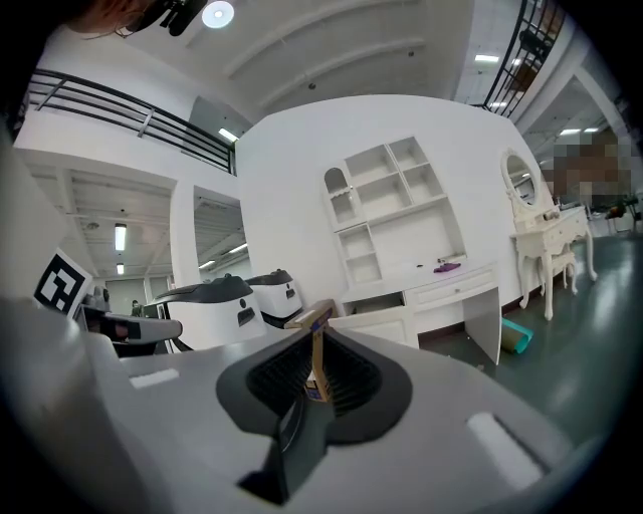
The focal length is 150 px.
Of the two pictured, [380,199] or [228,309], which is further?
[380,199]

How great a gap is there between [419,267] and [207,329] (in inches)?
61.74

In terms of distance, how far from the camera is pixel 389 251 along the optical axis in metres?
1.347

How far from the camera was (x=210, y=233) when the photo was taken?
3343 millimetres

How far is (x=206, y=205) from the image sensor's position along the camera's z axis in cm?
225.3

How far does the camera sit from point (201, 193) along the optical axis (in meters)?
1.683

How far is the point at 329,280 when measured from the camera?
5.039ft

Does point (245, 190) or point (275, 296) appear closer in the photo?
point (275, 296)

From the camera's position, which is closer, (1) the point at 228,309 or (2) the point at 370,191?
(1) the point at 228,309

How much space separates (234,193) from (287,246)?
133.4 centimetres

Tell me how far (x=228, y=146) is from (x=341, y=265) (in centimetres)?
310.6

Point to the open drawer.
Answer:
(380,300)

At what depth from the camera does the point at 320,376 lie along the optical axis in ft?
2.884

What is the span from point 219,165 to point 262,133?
3.047 ft

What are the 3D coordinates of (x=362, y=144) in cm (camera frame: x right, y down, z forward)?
(46.9, -120.4, 141.5)

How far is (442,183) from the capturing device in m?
0.953

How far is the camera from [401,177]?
42.63 inches

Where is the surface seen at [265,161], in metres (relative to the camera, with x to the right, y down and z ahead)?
(-0.773, -1.344, 1.928)
